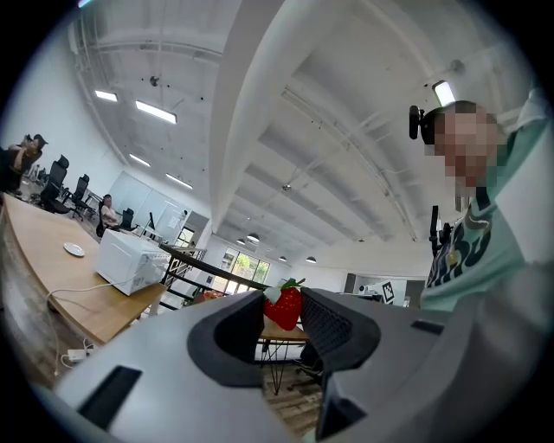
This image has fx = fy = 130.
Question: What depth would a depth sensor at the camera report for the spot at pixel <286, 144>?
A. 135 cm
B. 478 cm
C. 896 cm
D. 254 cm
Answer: D

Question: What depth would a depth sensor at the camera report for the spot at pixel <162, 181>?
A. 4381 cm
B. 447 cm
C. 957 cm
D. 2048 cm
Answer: B

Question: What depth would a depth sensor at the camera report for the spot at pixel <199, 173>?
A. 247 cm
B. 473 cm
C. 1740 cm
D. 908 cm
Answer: B

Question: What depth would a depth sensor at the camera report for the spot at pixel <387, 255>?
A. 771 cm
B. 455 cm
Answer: B

